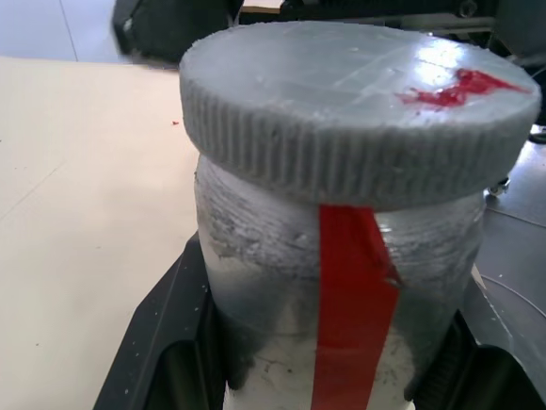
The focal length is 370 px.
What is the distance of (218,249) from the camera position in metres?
0.06

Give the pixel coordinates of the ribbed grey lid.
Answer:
(358, 103)

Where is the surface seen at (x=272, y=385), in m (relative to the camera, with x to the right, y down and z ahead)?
(0.000, 0.031, 0.064)

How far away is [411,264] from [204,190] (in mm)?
33

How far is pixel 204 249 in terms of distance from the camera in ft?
0.20

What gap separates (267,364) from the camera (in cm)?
6.1

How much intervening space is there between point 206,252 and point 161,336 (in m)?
0.01

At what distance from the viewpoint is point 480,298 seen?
63mm

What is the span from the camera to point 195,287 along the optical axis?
65mm

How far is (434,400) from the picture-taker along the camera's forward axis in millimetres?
64

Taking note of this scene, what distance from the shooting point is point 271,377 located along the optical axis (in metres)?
0.06

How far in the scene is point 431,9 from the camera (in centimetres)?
9.9

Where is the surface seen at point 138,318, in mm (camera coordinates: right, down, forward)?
(-22, 19, 61)
